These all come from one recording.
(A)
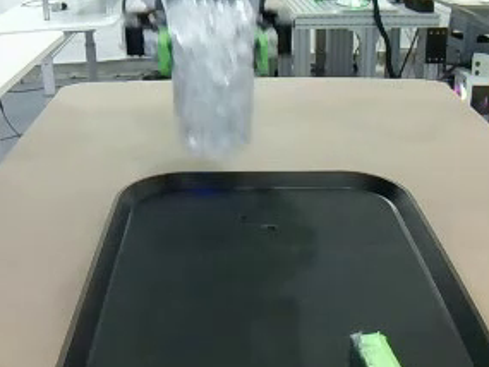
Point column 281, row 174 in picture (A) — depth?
About 59.1 cm
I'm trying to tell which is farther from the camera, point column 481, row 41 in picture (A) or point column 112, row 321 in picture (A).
Point column 481, row 41 in picture (A)
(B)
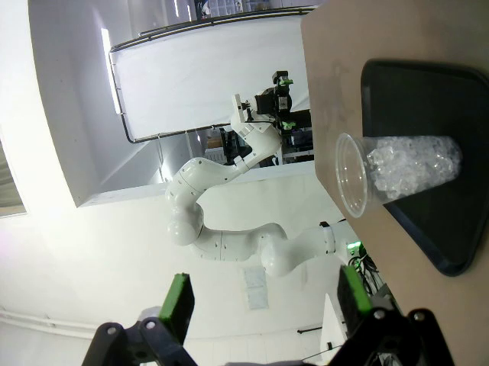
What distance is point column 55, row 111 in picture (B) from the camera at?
About 189.1 cm
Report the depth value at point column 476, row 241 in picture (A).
About 50.6 cm
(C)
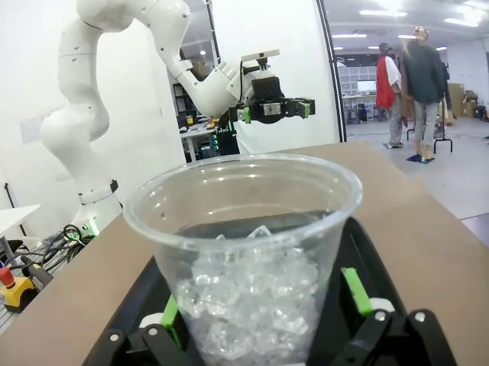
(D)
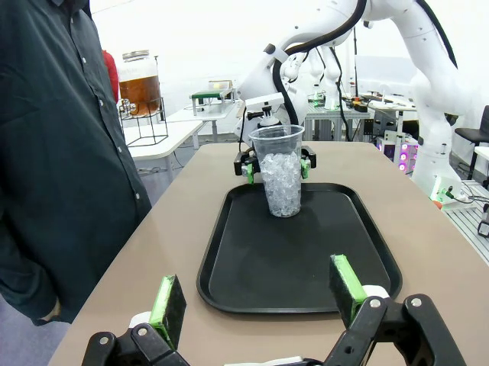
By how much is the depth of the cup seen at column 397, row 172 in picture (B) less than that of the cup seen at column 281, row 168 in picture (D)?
19.1 cm
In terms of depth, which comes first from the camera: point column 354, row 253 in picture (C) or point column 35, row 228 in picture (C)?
Point column 354, row 253 in picture (C)
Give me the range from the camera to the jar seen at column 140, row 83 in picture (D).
About 93.9 cm
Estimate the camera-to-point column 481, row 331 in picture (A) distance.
About 37.6 cm
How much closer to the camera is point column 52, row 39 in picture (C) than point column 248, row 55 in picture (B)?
63.7 cm
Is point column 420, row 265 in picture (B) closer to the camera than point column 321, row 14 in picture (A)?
Yep
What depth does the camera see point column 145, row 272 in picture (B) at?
About 234.2 cm
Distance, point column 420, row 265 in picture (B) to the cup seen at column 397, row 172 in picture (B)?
About 23.1 cm
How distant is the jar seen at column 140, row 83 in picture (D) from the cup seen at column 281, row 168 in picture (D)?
About 76.4 cm
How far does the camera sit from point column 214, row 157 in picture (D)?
About 80.7 cm
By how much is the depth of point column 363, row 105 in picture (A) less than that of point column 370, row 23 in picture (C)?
358.9 cm
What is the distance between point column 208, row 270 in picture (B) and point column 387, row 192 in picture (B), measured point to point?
About 225.8 cm
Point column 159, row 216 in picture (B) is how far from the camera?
About 212.3 cm
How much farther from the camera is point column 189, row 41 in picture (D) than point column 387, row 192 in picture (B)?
311.7 cm
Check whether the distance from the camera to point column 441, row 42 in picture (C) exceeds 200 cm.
Yep
